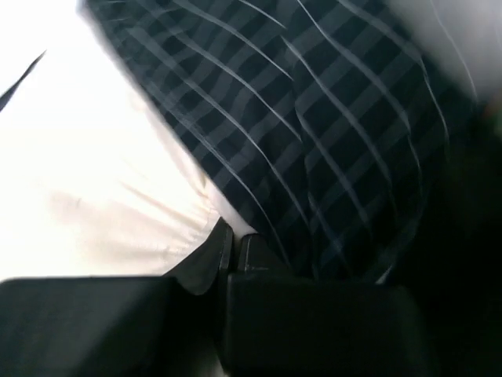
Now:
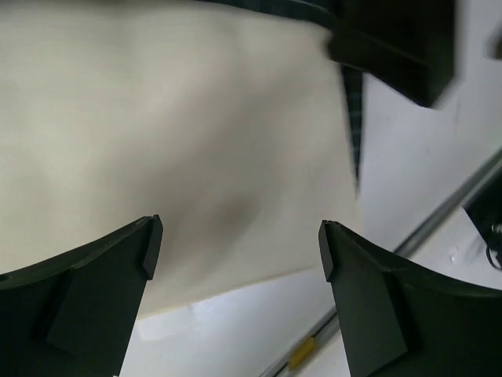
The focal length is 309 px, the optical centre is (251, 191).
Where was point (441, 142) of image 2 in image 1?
out of view
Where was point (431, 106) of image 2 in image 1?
moved
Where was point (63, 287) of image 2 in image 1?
on the gripper
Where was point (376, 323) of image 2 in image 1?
on the gripper
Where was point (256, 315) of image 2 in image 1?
out of view
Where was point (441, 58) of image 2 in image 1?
moved
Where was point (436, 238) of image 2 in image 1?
out of view
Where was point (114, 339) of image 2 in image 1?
on the gripper
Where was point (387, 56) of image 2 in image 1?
moved
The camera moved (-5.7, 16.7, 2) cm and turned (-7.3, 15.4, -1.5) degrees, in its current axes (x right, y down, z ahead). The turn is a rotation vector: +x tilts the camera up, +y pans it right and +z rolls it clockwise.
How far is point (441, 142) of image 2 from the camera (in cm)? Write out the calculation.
Match in image 1: out of view, so can't triangulate
Depth by eye: about 33.3 cm
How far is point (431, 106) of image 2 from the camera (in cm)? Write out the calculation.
Match in image 1: it moved, so can't triangulate
Depth by eye: about 14.8 cm
